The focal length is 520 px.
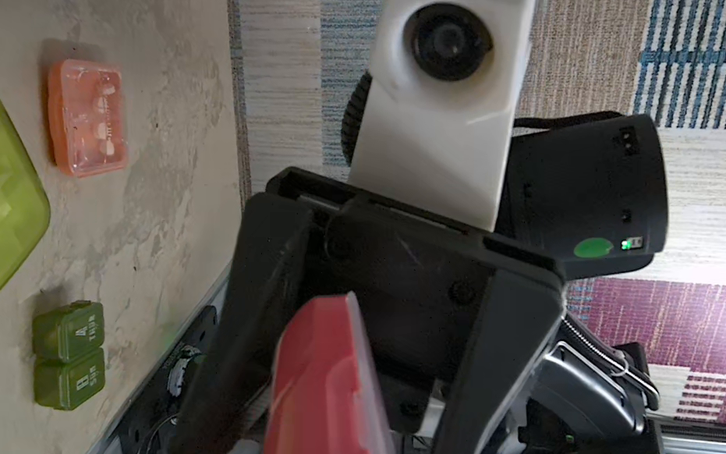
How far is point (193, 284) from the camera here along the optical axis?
21.97 inches

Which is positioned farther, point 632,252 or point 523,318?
point 632,252

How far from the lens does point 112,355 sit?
406mm

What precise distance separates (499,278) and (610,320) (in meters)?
0.704

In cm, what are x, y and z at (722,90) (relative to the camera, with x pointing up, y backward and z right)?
(15.2, -64.7, 43.1)

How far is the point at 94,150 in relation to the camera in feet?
1.127

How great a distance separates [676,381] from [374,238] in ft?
2.657

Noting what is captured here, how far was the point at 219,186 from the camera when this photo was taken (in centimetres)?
62.6

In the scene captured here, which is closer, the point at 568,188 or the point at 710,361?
the point at 568,188

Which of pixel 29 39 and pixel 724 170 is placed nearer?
pixel 29 39

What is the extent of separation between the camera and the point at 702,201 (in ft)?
2.280

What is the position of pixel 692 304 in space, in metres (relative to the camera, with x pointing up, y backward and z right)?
(-0.103, -0.747, 0.461)

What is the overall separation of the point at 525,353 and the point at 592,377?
0.890 ft

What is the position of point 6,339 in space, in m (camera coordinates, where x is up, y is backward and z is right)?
(-0.062, -0.295, -0.207)

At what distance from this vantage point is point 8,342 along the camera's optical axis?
0.295 metres

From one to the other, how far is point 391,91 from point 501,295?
0.208 ft

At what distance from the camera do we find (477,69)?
133mm

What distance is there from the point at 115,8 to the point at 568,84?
52.3 cm

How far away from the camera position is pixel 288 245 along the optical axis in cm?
14.8

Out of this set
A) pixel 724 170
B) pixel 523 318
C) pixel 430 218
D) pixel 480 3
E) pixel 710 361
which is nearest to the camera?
pixel 480 3

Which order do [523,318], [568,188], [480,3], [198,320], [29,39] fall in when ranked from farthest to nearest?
[198,320] → [29,39] → [568,188] → [523,318] → [480,3]

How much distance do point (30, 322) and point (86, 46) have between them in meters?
0.178

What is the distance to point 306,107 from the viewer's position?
2.400ft
